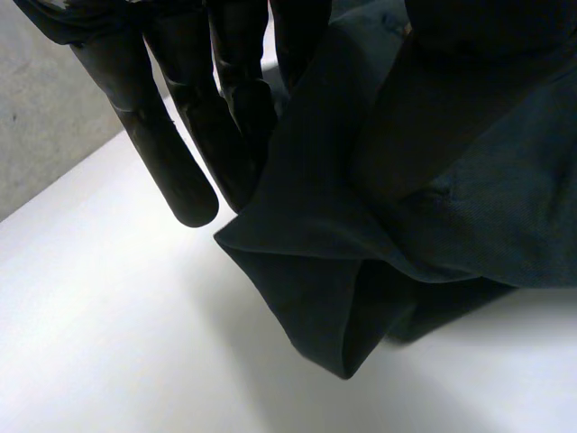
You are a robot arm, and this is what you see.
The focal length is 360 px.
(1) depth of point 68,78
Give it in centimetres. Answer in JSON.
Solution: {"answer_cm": 52.6}
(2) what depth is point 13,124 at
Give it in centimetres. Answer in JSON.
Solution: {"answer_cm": 50.3}
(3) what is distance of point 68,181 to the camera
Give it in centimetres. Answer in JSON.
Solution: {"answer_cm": 53.3}
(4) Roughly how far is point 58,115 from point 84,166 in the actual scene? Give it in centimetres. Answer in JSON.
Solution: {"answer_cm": 8.3}
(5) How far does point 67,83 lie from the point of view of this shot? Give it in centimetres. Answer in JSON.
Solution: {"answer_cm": 52.6}
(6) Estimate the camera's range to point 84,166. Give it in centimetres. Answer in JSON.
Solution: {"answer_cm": 55.1}
